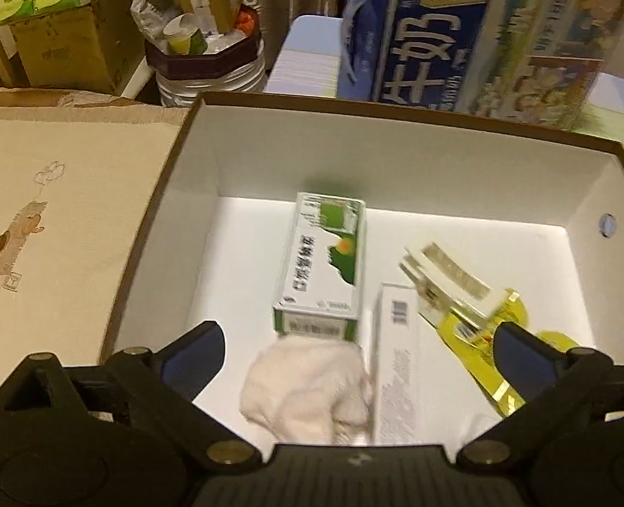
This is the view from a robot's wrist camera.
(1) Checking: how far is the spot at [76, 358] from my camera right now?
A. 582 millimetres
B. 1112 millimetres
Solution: A.
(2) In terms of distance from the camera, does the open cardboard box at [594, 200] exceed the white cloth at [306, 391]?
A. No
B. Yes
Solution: B.
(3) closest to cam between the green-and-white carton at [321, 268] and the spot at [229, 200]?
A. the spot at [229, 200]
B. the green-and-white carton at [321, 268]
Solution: B.
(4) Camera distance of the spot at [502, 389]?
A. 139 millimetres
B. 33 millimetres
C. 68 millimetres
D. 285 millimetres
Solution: D.
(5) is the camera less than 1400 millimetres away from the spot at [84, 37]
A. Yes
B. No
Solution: A.
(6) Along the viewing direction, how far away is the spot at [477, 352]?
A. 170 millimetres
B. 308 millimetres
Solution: B.
